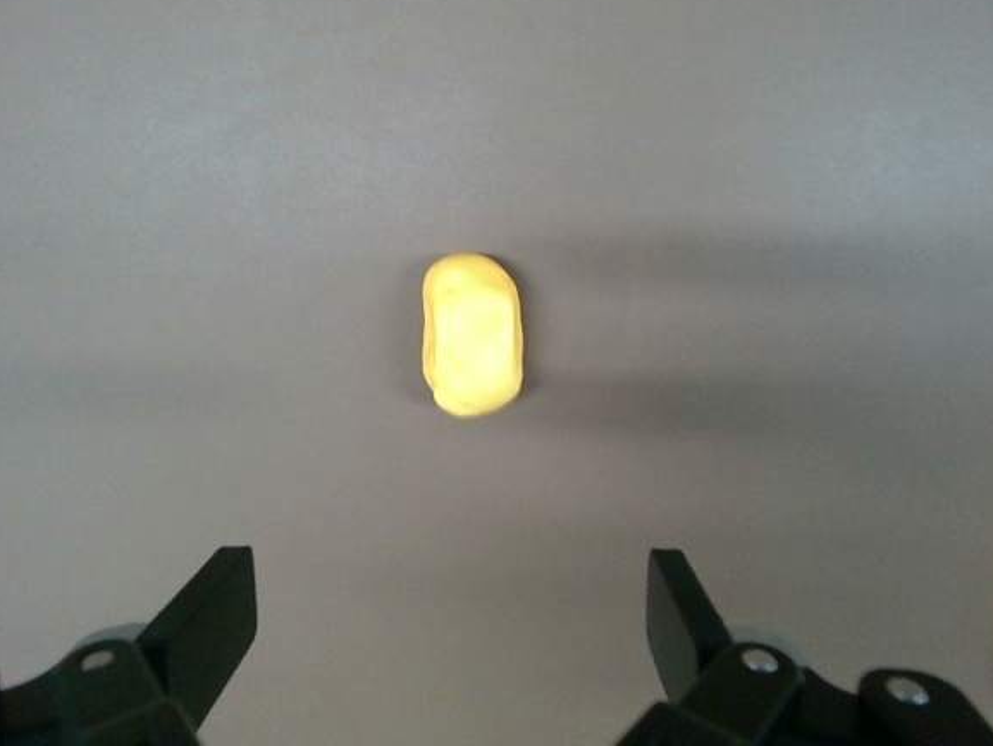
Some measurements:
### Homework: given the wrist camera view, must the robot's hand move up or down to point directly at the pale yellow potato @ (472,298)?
up

